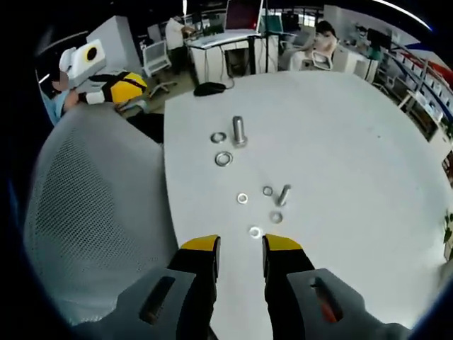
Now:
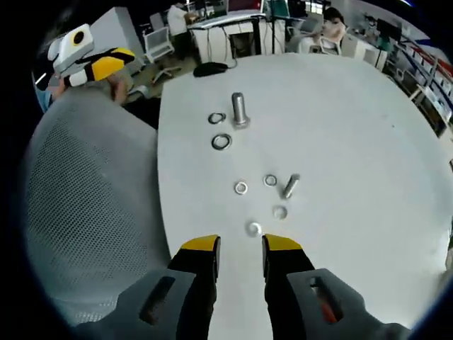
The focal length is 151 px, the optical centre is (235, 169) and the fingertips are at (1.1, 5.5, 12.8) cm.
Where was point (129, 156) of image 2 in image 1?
[136, 169]
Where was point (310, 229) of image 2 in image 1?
[303, 231]
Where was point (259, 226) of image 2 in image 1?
[259, 229]
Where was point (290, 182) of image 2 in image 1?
[283, 191]
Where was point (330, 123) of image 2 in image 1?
[320, 139]
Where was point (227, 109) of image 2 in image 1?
[227, 129]
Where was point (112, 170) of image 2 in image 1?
[121, 181]
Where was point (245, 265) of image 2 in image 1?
[247, 264]
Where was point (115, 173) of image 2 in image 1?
[123, 184]
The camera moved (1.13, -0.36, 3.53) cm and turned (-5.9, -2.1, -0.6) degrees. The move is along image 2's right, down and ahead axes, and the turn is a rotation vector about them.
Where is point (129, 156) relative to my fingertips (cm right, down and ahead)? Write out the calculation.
Match in image 1: (136, 169)
Lens distortion: too large to triangulate
Estimated depth: about 22.1 cm
Right of the camera: about -19.3 cm
Down from the camera: about -2.4 cm
Offset = (right, down, depth) - fingertips = (-19.3, -2.4, 22.1) - (1.1, 5.5, 12.8) = (-20.4, -7.9, 9.3) cm
Between the fingers? no
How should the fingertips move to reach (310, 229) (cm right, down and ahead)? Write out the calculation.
Match in image 1: (303, 231)
Lens distortion: too large to triangulate
Estimated depth: about 17.0 cm
Right of the camera: about 9.8 cm
Down from the camera: about 8.0 cm
Offset = (right, down, depth) - fingertips = (9.8, 8.0, 17.0) - (1.1, 5.5, 12.8) = (8.7, 2.5, 4.2) cm
Between the fingers? no
